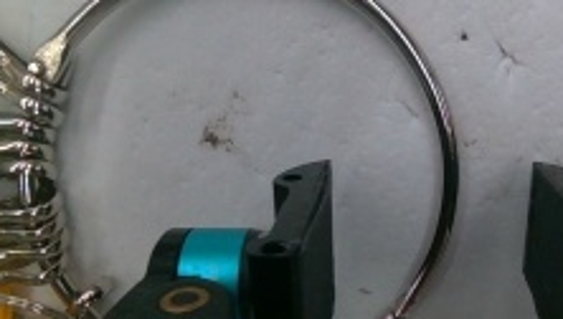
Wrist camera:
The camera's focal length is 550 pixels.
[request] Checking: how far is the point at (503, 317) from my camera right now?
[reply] About 10.6 centimetres.
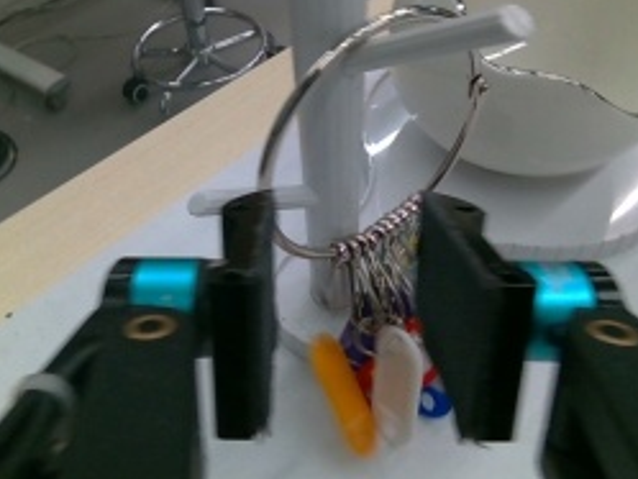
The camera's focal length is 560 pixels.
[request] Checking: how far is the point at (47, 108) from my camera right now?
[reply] About 139.4 centimetres.
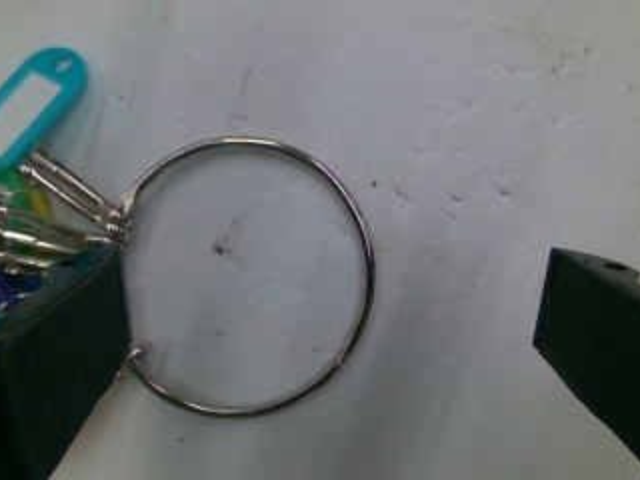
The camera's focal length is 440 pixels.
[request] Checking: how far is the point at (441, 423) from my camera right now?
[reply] About 13.8 centimetres.
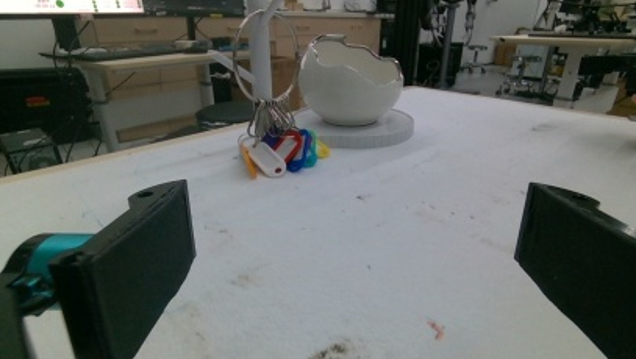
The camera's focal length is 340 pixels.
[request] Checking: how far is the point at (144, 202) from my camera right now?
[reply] About 8.2 centimetres.
